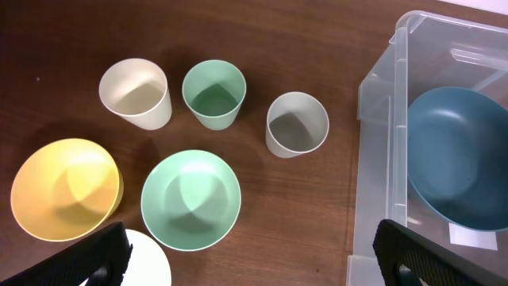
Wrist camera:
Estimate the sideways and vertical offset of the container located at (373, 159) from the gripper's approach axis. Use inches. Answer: right: 6 / down: 4
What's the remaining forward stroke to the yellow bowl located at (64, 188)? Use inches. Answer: 8
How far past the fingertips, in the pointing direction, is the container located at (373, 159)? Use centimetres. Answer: 23
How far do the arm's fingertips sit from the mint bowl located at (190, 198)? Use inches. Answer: 11
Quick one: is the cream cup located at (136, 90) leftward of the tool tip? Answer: yes
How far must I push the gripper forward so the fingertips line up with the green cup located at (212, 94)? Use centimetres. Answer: 31
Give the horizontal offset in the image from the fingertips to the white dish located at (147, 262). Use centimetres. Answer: left: 13
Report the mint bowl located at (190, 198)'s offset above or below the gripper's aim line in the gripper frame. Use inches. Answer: down: 6
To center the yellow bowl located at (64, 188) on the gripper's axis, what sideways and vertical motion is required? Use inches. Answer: left: 10 / down: 5
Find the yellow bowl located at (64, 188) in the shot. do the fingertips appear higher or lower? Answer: lower
